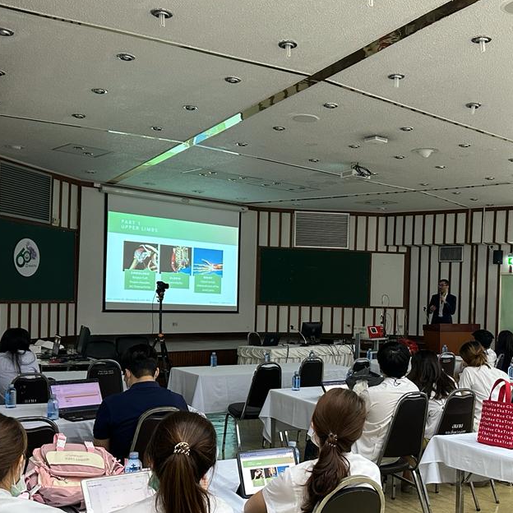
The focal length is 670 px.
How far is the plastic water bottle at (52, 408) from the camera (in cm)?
475.4
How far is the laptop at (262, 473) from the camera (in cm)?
303.9
